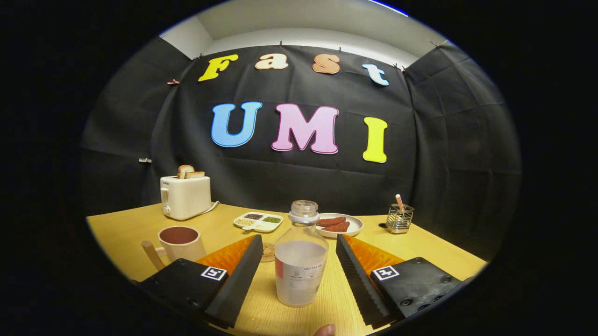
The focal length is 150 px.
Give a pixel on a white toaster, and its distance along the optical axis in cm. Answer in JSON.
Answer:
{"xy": [186, 196], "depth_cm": 41.1}

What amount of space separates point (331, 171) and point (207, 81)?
1.149 m

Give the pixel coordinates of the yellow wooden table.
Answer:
[434, 245]

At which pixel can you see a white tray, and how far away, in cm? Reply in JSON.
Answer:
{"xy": [261, 220], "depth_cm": 48.5}

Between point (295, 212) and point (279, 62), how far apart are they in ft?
3.681

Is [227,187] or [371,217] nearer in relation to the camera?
[371,217]

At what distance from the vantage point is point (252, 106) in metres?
0.761

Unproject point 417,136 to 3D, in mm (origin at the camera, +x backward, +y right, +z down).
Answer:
(-769, 753, -287)

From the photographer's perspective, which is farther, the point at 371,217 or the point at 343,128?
the point at 343,128

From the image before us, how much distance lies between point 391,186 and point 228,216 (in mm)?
832

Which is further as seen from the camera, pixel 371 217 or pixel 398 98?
pixel 398 98

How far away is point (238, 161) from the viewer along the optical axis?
2.491ft

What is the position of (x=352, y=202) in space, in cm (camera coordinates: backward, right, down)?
(-76.6, 26.0, 17.1)

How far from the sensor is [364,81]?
776 millimetres

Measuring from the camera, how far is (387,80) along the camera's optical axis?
0.781m

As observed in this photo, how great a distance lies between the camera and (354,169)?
76.7 centimetres

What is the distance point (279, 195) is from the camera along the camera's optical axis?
2.495ft

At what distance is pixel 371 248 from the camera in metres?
0.107

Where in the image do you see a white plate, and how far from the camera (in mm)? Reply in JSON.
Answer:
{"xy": [350, 227], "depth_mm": 498}

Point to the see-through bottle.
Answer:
[300, 262]

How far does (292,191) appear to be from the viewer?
76.1 cm

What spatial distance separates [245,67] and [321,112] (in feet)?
2.289

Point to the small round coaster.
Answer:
(268, 252)
